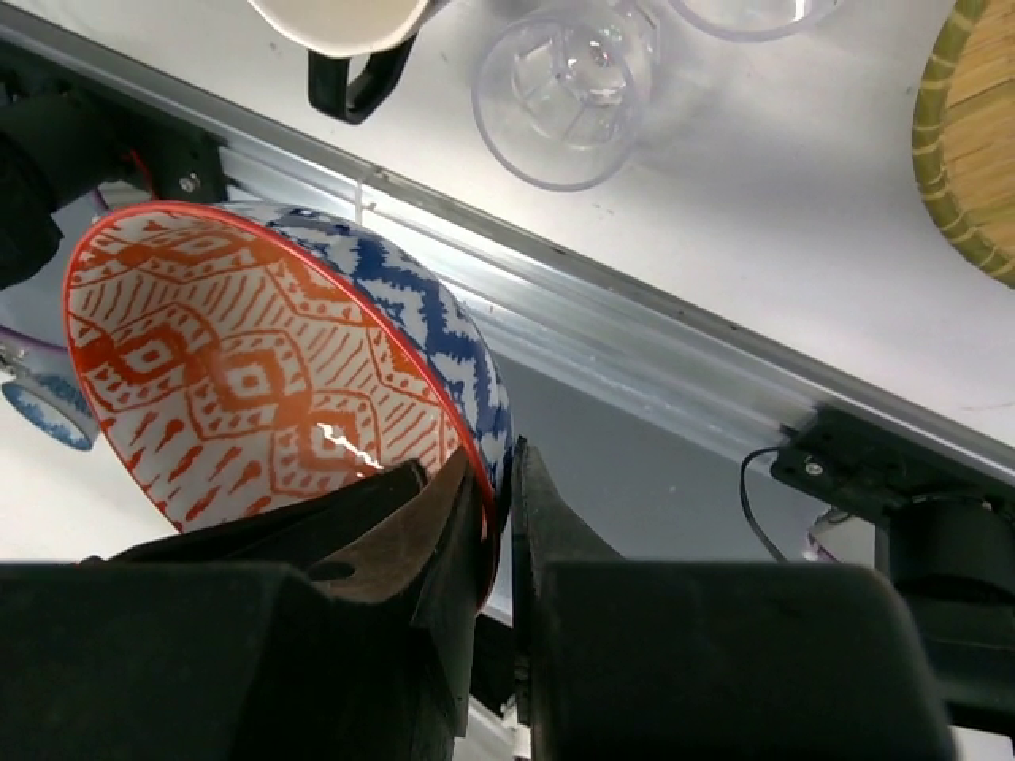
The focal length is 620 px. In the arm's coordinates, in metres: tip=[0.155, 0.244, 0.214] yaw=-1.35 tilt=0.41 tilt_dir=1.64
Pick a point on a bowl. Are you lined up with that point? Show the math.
Bowl: at (265, 352)
Going straight down, the gripper lands at: (690, 115)
Gap right in the picture ≈ -0.082 m
Gap up in the picture ≈ -0.007 m
Picture right, in the arm's axes = (cos(yaw), sin(yaw)) = (cos(-1.35), sin(-1.35)) = (0.219, -0.976)
Picture up, in the arm's axes = (-sin(yaw), cos(yaw)) = (0.976, 0.219)
Move = gap right · picture right + gap up · picture up = -0.082 · (0.219, -0.976) + (-0.007) · (0.976, 0.219) = (-0.025, 0.078) m
Goal = tip + move = (0.155, 0.244) + (-0.025, 0.078) = (0.130, 0.322) m
Length of the move = √((-0.025)² + 0.078²) = 0.082 m
Lined up (within 0.02 m)? 0.082 ≥ 0.02, so no
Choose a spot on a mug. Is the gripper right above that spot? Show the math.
Mug: at (340, 30)
Going straight down, the gripper lands at: (690, 115)
Gap right in the picture ≈ -0.093 m
Gap up in the picture ≈ 0.057 m
Picture right, in the arm's axes = (cos(yaw), sin(yaw)) = (cos(-1.35), sin(-1.35)) = (0.219, -0.976)
Picture up, in the arm's axes = (-sin(yaw), cos(yaw)) = (0.976, 0.219)
Move = gap right · picture right + gap up · picture up = -0.093 · (0.219, -0.976) + 0.057 · (0.976, 0.219) = (0.035, 0.103) m
Goal = tip + move = (0.155, 0.244) + (0.035, 0.103) = (0.190, 0.347) m
Length of the move = √(0.035² + 0.103²) = 0.109 m
Lined up (within 0.02 m)? 0.109 ≥ 0.02, so no
